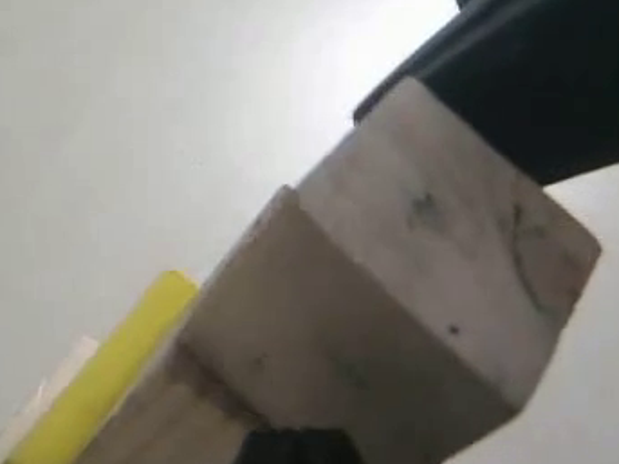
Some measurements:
Relative to the camera, pixel (475, 100) sits at a depth of 14 centimetres.
Relative to the camera, pixel (255, 183) sits at a depth of 42 centimetres.
Relative to the camera, pixel (168, 390) sits at a depth of 14 centimetres.
